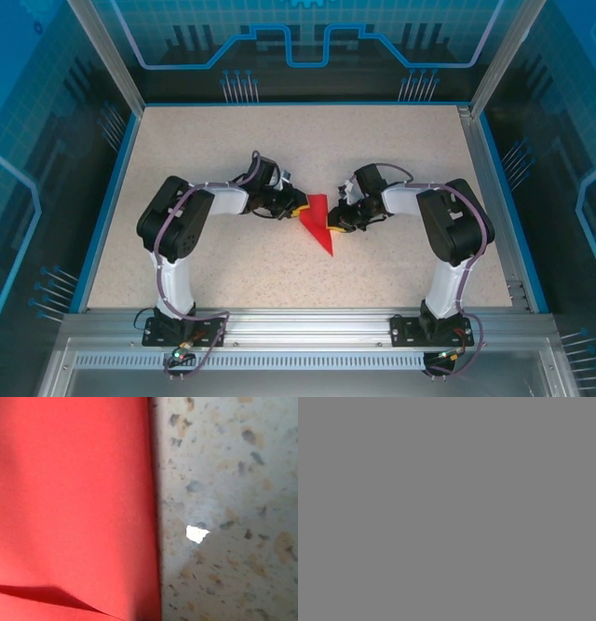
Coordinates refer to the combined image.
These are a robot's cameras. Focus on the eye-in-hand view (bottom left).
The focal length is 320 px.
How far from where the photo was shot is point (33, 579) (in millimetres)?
119

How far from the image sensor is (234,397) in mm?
53

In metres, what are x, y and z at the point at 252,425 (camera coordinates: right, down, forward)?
(0.017, -0.013, 0.053)

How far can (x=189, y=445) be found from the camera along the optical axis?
0.203 feet

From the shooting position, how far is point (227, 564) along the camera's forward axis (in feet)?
0.21

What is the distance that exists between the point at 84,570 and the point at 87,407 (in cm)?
4.9

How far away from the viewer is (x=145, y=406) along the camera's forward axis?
65 mm

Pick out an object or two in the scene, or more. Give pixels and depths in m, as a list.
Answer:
- small white fleck (197, 534): 0.067 m

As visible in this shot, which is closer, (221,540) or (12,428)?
(221,540)

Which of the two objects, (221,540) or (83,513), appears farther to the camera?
(83,513)

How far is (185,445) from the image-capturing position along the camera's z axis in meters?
0.06

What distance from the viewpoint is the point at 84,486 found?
0.268ft

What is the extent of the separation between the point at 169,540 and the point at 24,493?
0.05 meters

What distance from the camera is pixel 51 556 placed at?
0.343 ft

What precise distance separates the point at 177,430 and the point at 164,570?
3.4 centimetres

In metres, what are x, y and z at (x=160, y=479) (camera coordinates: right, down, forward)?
(0.002, -0.006, 0.070)

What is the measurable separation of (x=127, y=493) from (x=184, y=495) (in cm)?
1.4

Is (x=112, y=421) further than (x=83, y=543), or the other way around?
(x=83, y=543)
